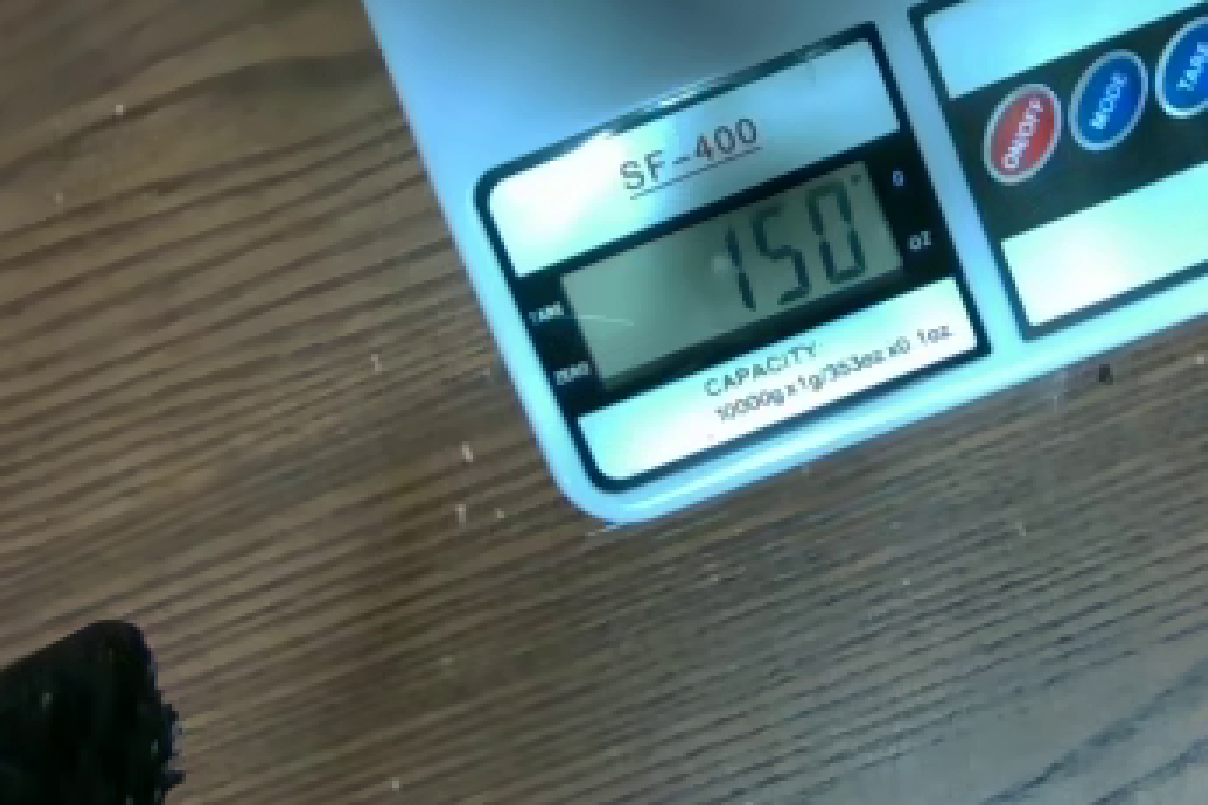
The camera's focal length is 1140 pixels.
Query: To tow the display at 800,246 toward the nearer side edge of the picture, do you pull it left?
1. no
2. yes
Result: 1.
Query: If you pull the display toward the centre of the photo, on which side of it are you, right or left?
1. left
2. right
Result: 1.
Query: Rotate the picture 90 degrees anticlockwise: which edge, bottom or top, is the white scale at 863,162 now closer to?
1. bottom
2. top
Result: 2.
